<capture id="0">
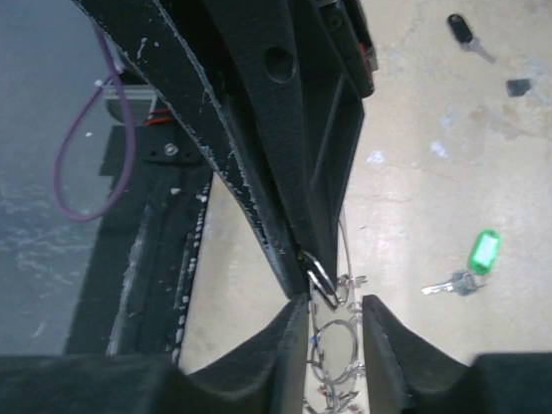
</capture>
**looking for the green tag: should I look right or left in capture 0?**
right

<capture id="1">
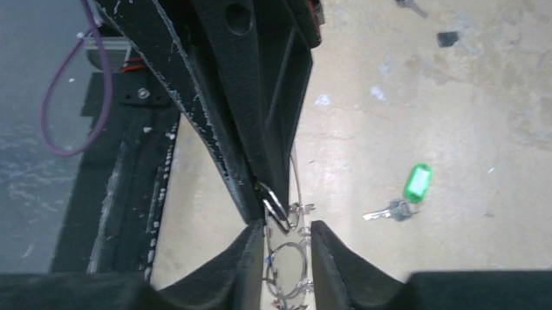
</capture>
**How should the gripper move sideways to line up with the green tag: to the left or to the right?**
right

